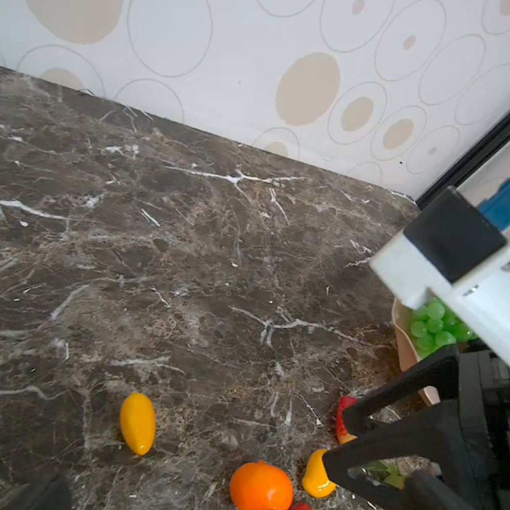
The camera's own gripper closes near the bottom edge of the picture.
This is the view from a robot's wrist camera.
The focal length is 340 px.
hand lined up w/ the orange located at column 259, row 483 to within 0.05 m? No.
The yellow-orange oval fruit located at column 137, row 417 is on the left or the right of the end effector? left
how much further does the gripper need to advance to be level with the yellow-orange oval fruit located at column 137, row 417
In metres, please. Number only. 0.113
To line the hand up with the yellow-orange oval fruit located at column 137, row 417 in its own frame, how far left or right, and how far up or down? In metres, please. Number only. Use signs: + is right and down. -0.063, 0.085
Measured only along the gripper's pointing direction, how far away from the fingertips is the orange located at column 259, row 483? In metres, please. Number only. 0.094
